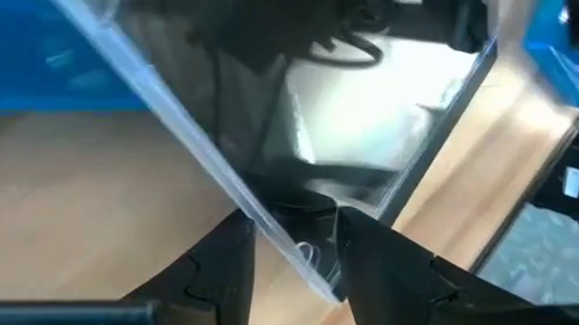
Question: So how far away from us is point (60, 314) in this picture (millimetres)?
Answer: 33 mm

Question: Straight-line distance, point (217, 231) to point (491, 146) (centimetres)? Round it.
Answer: 22 cm

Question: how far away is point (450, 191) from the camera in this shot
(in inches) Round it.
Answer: 9 in

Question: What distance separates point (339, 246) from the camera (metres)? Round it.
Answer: 0.10 m

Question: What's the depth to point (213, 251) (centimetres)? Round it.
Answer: 8 cm

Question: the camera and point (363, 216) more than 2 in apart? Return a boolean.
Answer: true

